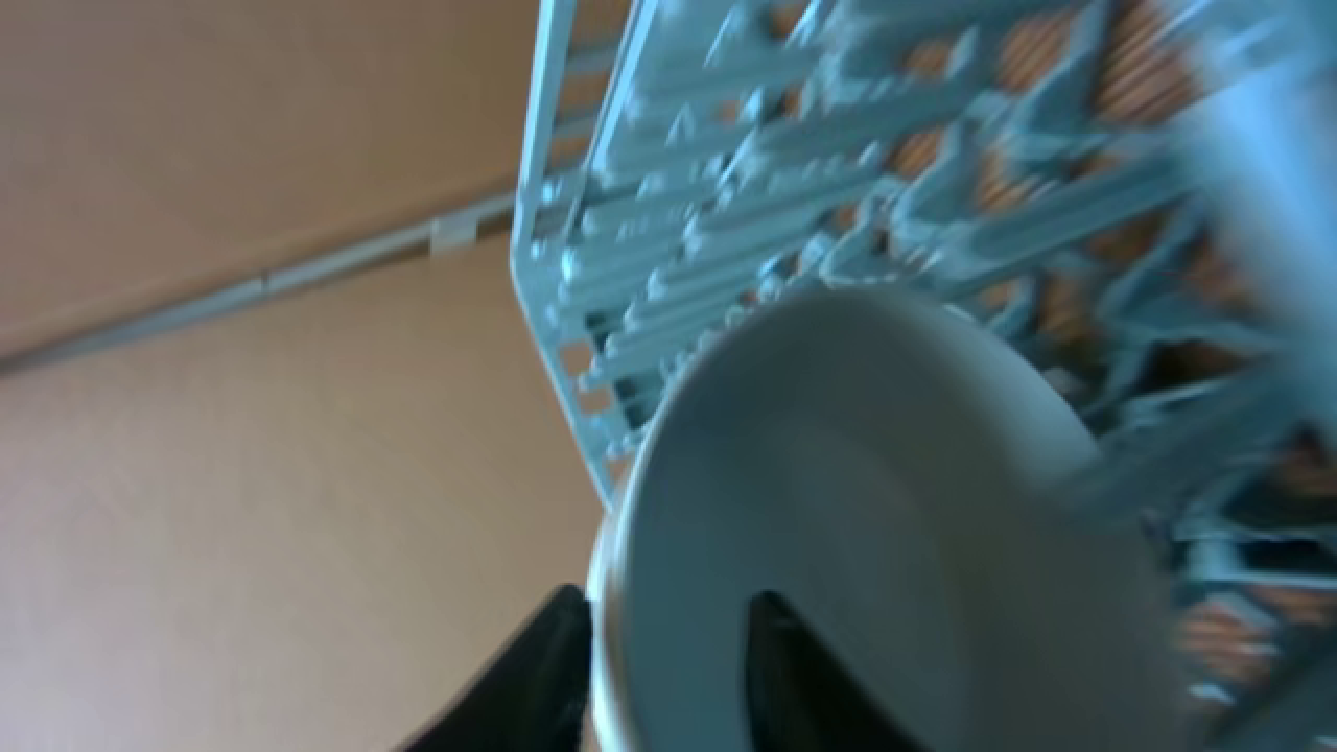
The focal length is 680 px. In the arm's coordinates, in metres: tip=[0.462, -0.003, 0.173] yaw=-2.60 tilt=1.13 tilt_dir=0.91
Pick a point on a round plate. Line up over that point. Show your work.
Round plate: at (861, 441)
Spot straight below the gripper: (1321, 308)
Error right in the picture: about -0.031 m
Error up in the picture: about -0.030 m
Picture right, in the arm's axes = (cos(yaw), sin(yaw)) = (cos(-2.60), sin(-2.60)) = (-0.857, -0.516)
Picture up, in the arm's axes = (-sin(yaw), cos(yaw)) = (0.516, -0.857)
Move = error right * picture right + error up * picture up = -0.031 * (-0.857, -0.516) + (-0.030) * (0.516, -0.857) = (0.011, 0.042) m
Goal = tip + move = (0.462, -0.003) + (0.011, 0.042) = (0.473, 0.039) m
Length of the move = sqrt(0.011^2 + 0.042^2) = 0.043 m
Lined up before moving (within 0.02 m)? 0.043 >= 0.02, so no
